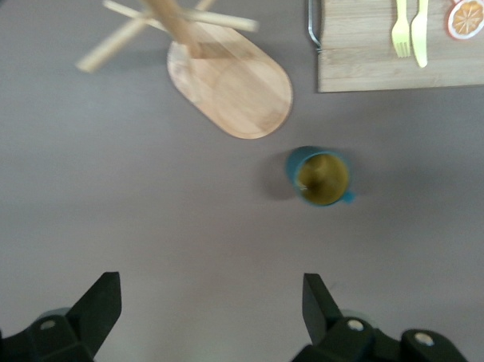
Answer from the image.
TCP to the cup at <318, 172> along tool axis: 38.0cm
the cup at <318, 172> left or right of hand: Right
